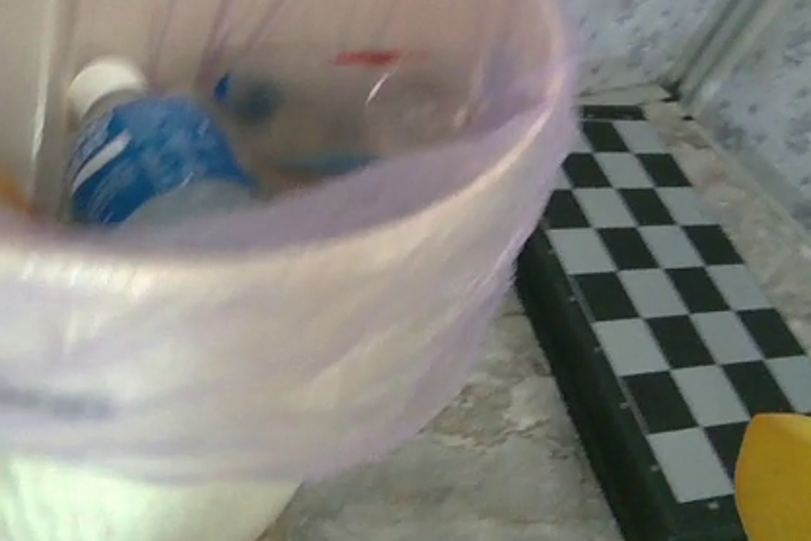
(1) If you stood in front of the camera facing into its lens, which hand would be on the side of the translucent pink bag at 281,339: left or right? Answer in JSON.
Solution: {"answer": "right"}
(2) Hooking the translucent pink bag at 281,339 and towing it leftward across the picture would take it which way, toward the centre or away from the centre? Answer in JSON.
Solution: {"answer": "away from the centre"}
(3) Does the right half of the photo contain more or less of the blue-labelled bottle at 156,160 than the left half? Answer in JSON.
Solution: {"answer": "less"}
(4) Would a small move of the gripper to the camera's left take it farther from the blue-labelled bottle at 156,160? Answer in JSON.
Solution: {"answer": "no"}
